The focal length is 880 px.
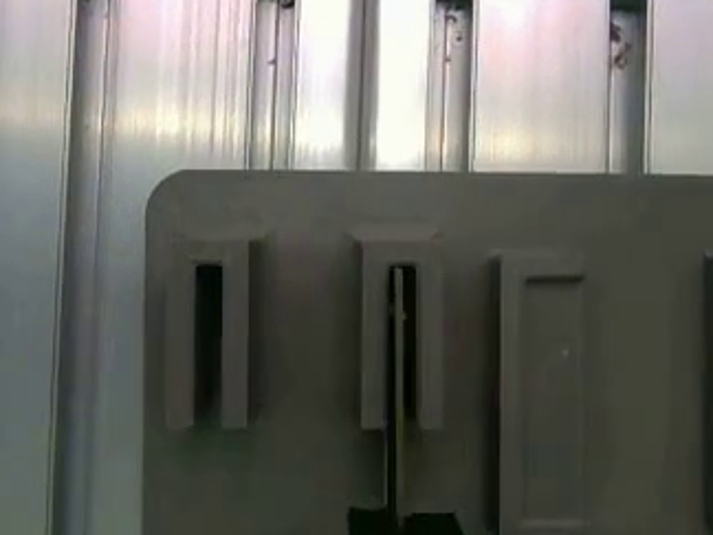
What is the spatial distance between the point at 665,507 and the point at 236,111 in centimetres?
12.6

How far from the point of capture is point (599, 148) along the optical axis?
0.194 metres

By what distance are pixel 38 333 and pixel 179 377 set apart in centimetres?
4.7

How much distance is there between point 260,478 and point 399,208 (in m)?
0.064

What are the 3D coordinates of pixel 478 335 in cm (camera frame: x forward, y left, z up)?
(18.4, -2.5, -1.4)

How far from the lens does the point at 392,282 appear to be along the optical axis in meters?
0.170

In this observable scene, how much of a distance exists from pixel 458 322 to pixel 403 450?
0.095ft

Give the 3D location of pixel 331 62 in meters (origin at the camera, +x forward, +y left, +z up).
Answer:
(0.192, 0.006, 0.046)

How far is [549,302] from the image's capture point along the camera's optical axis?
179mm

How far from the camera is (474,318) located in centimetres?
18.5

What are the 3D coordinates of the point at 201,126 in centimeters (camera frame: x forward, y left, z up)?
(19.1, 3.4, 3.1)

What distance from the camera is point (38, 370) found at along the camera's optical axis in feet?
0.626

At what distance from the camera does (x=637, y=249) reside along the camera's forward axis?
187mm

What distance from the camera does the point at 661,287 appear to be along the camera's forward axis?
188 millimetres

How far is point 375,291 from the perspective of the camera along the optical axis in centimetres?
17.1

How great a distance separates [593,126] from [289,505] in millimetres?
105

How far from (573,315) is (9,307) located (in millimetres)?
120

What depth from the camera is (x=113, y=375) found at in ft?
0.628
